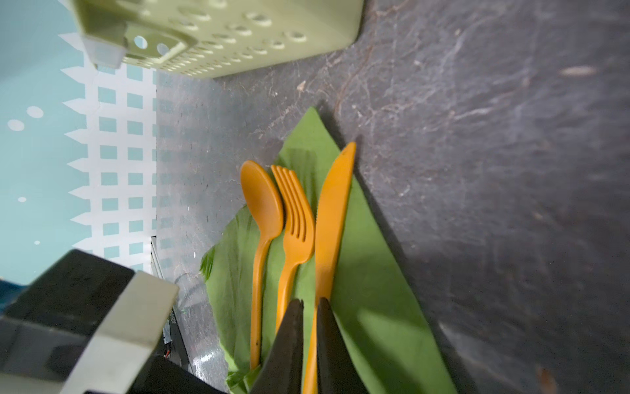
Question: Quick one: depth of point column 78, row 177? No need to be exact.
Answer: Approximately 20 in.

Question: Tell me if point column 244, row 43 is farther away than point column 178, row 323.
Answer: No.

Question: Could you estimate how far point column 383, row 334 is from the camera? No need to be exact.
Answer: Approximately 3 in.

Question: Point column 263, row 258 is how far from the camera? No need to be exact.
Answer: Approximately 5 in.

Question: What distance separates point column 256, row 56 from the camera? No need to be exact.
Answer: Approximately 5 in.

Question: Depth of point column 404, row 349 from the viewer? No need to be exact.
Answer: Approximately 3 in.

